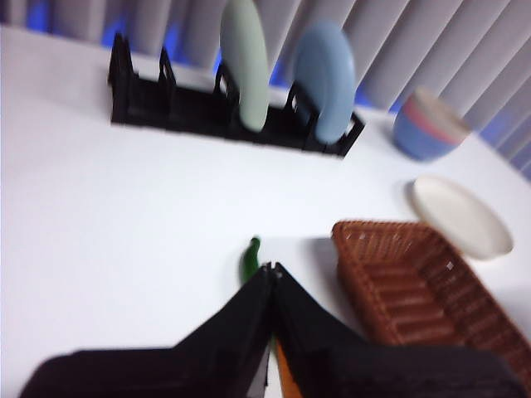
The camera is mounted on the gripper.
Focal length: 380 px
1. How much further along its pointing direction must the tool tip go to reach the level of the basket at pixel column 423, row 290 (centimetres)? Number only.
30.4
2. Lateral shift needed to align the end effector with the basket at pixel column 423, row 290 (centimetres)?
19.7 to the right
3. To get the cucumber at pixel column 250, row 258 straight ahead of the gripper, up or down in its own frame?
down
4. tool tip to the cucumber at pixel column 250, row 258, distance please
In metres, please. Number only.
0.292
